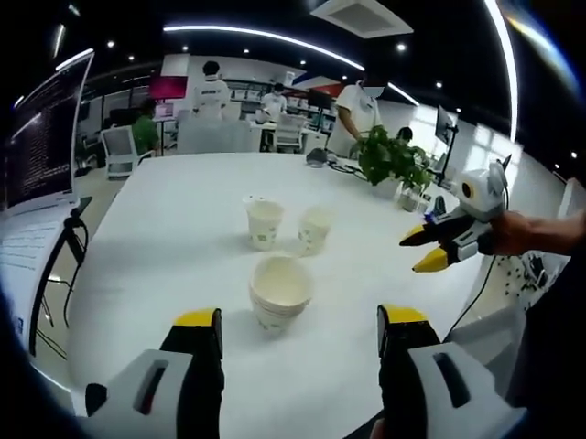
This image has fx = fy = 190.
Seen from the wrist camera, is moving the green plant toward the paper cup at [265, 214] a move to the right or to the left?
Left

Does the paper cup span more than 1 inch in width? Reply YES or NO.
YES

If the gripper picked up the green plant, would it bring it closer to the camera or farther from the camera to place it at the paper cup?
Closer

